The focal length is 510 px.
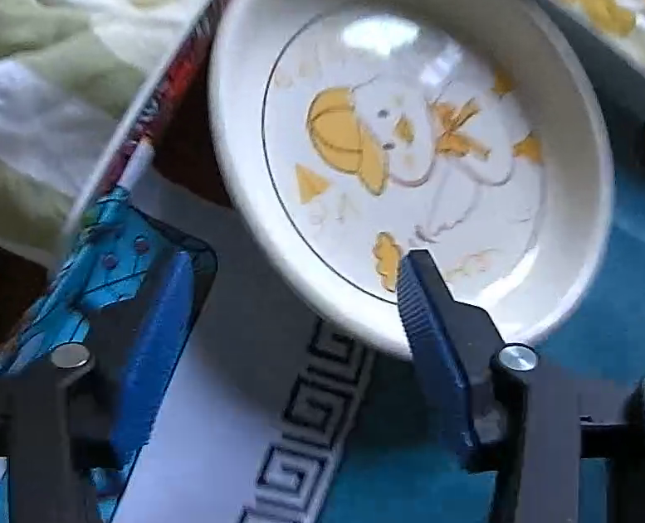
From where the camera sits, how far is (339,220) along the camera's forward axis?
0.620 feet

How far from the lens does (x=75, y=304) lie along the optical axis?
0.500 feet

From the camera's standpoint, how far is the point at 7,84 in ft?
1.042

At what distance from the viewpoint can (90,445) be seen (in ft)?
0.229

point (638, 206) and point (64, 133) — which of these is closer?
point (638, 206)

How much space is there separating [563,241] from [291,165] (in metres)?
0.120

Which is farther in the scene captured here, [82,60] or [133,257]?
[82,60]

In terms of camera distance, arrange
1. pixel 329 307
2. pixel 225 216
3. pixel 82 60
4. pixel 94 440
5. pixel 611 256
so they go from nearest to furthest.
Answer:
1. pixel 94 440
2. pixel 329 307
3. pixel 225 216
4. pixel 611 256
5. pixel 82 60

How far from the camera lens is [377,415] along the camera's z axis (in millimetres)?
188

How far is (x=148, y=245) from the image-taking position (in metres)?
0.169

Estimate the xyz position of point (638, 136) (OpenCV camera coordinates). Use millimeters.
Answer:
(208, -69, 281)

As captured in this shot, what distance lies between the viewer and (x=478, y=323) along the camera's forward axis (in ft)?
0.301

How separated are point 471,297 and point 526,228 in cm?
4.4

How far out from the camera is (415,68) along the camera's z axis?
21.0 cm

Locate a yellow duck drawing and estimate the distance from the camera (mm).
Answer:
(412, 138), 206 mm

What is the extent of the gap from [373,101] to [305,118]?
0.032 m

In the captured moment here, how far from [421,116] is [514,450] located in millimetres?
169

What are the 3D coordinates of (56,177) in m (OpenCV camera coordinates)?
(-0.205, -0.056, 0.354)
